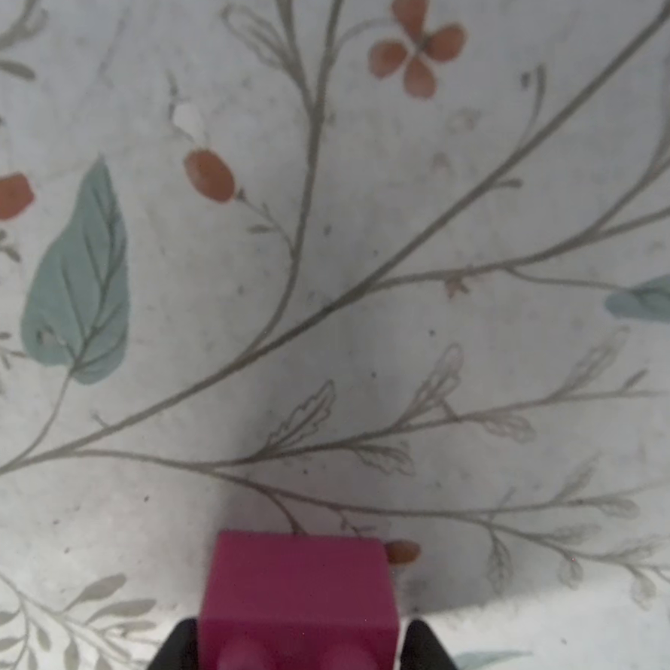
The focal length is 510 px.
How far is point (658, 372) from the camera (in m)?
0.086
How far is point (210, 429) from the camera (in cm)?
8.9
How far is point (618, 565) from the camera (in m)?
0.099
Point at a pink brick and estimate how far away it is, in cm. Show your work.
Position in the image: (296, 617)
Edges: (198, 656), (393, 665)
Size in pixels = sqrt((393 - 198)**2 + (665 - 656)**2) = 195 px
True size ~ 3.1 cm
Depth = focal length * true size / size in pixels = 510 * 3.1 / 195 = 8.1 cm
